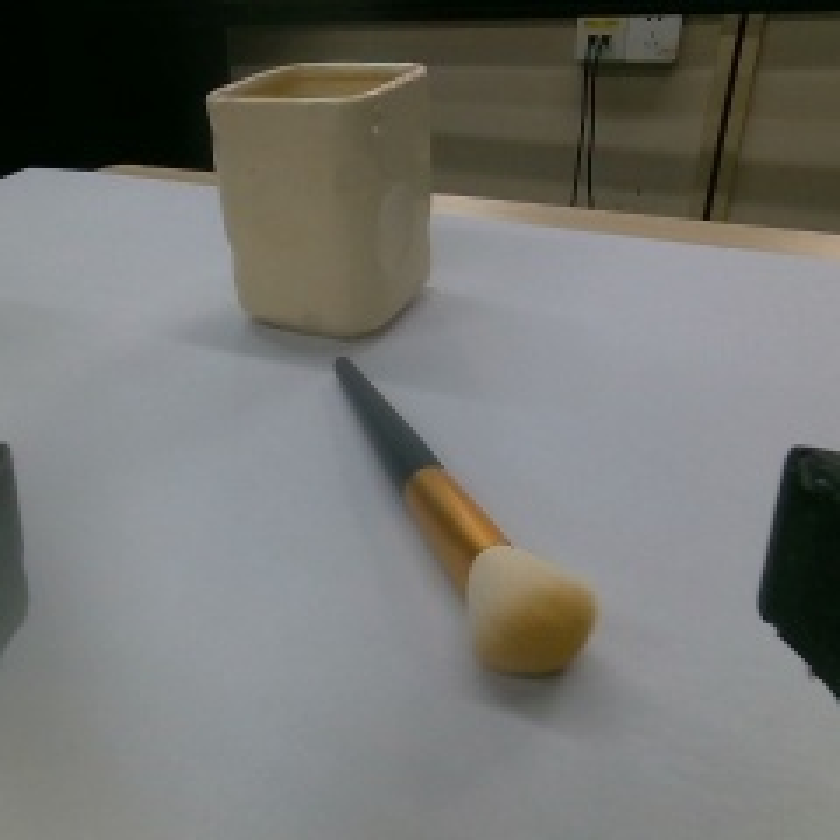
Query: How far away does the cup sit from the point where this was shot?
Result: 0.300 m
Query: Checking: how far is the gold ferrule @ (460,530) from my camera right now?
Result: 0.220 m
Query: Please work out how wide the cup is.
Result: 0.095 m
